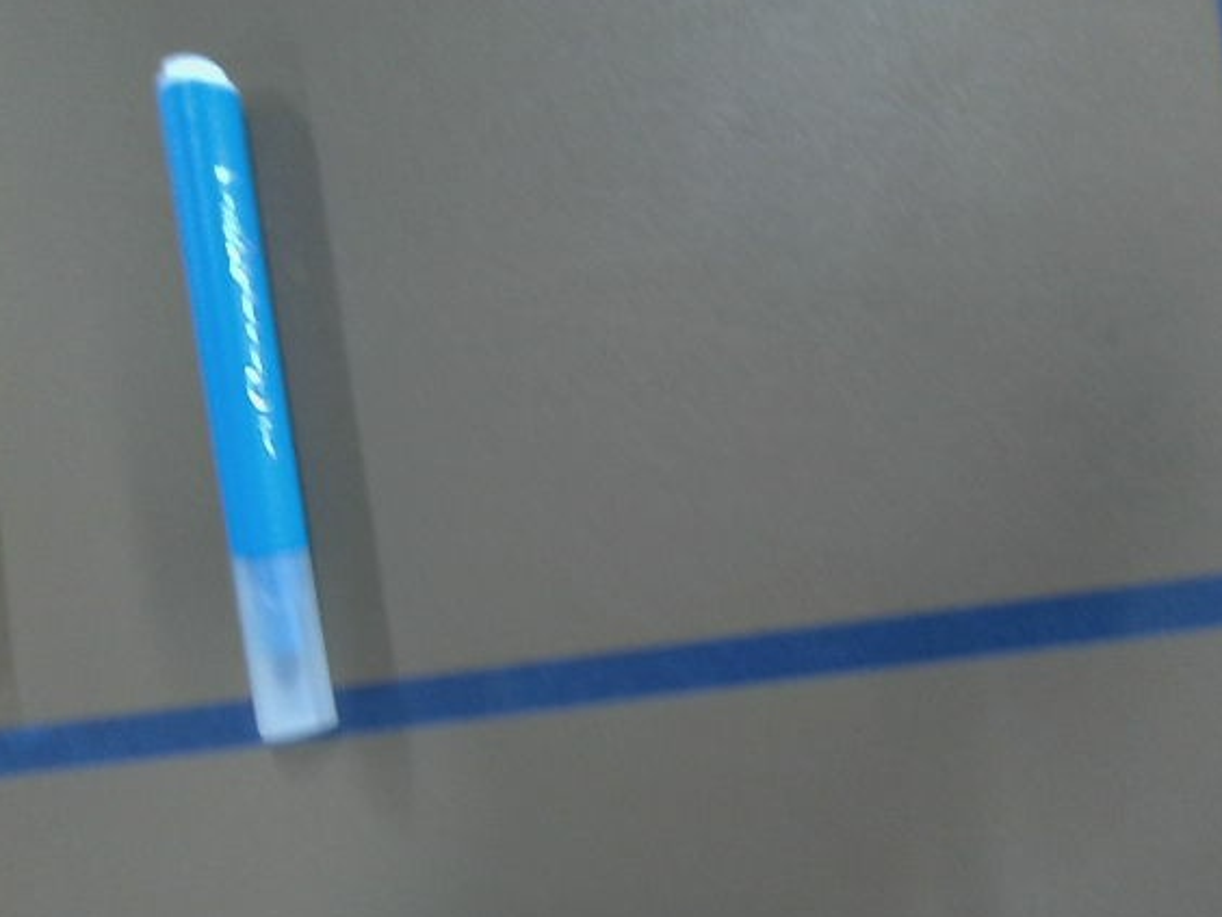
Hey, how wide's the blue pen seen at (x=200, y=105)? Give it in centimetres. 1.5
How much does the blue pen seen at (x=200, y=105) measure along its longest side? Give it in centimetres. 13.9
